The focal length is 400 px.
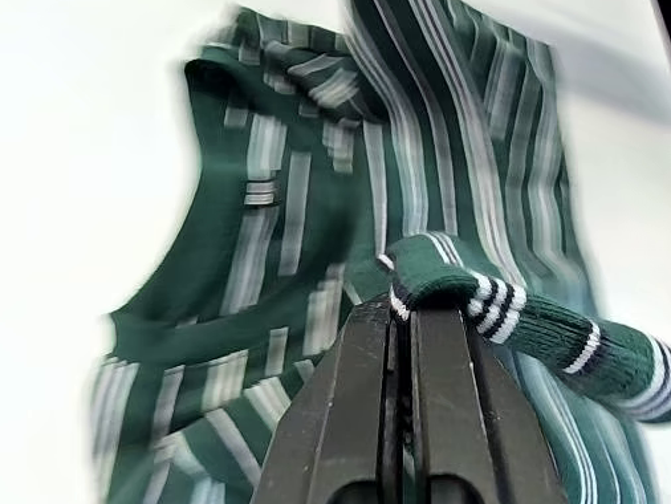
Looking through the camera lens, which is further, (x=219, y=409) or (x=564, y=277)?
(x=564, y=277)

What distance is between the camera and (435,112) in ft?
0.767

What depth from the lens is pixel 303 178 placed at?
21.0 centimetres

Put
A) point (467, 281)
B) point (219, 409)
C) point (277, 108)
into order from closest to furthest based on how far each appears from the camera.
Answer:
point (467, 281), point (219, 409), point (277, 108)

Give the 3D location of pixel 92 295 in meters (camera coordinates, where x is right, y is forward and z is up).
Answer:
(-0.099, 0.175, -0.018)

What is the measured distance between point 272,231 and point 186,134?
0.066 m

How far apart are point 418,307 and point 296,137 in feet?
0.523

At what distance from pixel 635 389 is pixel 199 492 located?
5.53 inches

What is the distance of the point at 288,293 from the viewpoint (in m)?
0.187

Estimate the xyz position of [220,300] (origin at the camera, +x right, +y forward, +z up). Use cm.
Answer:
(-4.9, 17.9, -2.1)

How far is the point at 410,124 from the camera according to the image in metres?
0.231

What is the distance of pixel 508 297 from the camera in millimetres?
80

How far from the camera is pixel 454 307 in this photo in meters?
0.077

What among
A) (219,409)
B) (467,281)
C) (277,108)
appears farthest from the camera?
(277,108)

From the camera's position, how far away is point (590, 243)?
0.243m

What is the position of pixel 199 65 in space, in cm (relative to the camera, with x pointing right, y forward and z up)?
(-6.9, 22.5, 9.6)

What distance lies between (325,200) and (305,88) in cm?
6.6

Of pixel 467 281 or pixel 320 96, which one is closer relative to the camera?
pixel 467 281

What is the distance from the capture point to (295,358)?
17.1cm

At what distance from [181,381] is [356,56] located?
0.184m

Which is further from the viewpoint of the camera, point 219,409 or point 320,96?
point 320,96

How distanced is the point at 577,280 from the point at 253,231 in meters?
0.191

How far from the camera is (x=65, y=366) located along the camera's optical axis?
0.534 ft
